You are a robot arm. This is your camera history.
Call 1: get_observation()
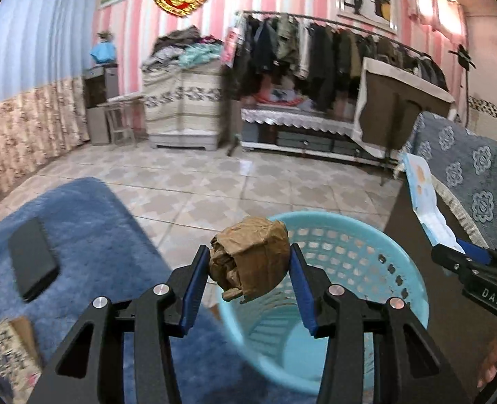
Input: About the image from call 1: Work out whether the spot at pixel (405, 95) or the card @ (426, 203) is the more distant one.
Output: the spot at pixel (405, 95)
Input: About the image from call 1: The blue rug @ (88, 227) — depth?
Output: approx. 0.8 feet
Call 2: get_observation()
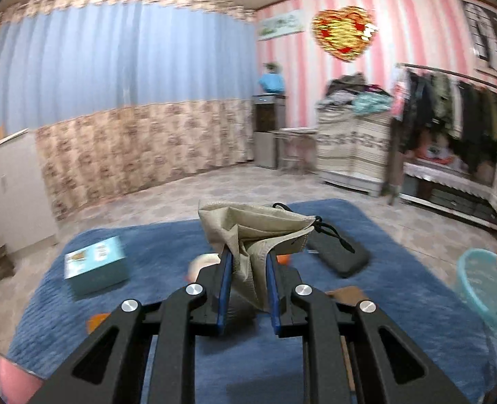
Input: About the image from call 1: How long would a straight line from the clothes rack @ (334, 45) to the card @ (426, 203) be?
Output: approx. 5.8 feet
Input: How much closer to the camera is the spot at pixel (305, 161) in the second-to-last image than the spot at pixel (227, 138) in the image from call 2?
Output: 3.2 feet
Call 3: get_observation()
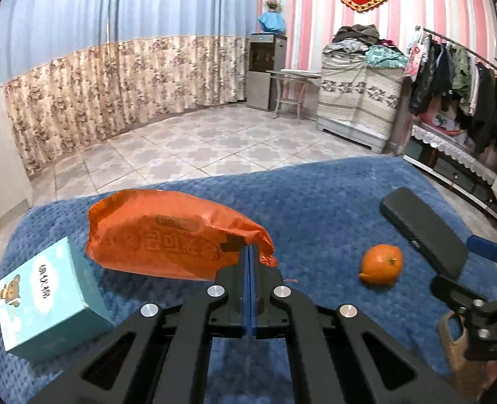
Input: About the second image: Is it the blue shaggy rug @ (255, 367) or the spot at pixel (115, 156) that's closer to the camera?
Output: the blue shaggy rug @ (255, 367)
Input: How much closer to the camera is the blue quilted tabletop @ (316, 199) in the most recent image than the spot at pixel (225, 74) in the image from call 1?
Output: 4.5 feet
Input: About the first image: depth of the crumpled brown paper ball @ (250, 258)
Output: approx. 0.3 feet
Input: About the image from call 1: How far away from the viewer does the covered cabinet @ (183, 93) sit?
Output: approx. 5.4 feet
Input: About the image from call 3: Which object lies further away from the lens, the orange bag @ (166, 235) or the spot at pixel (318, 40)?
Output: the spot at pixel (318, 40)
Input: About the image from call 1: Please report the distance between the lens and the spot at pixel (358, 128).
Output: approx. 4.8 feet
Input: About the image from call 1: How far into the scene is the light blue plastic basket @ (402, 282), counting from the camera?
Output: approx. 0.7 feet
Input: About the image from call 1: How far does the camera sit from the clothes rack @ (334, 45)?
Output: approx. 4.2 feet
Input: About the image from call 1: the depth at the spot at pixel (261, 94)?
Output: approx. 6.5 feet
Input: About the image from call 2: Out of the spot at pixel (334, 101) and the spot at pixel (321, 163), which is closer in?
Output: the spot at pixel (334, 101)
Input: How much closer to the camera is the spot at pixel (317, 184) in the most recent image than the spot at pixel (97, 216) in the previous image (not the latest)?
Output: 4.5 feet
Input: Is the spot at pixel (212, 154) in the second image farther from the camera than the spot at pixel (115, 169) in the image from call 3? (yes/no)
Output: yes
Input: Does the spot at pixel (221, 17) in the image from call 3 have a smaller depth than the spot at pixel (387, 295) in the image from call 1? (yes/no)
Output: no
